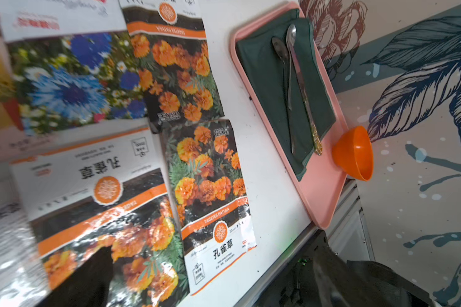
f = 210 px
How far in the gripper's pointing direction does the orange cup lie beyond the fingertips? 30.7 centimetres or so.
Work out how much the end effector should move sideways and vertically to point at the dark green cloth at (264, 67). Go 8.7 centimetres right and 2.2 centimetres up.
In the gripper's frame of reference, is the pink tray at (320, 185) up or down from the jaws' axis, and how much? Go 18.9 centimetres down.
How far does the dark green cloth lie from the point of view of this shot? Depth: 36.1 centimetres.
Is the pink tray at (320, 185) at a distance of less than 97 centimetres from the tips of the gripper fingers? yes
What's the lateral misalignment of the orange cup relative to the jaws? That's 28.2 centimetres right.
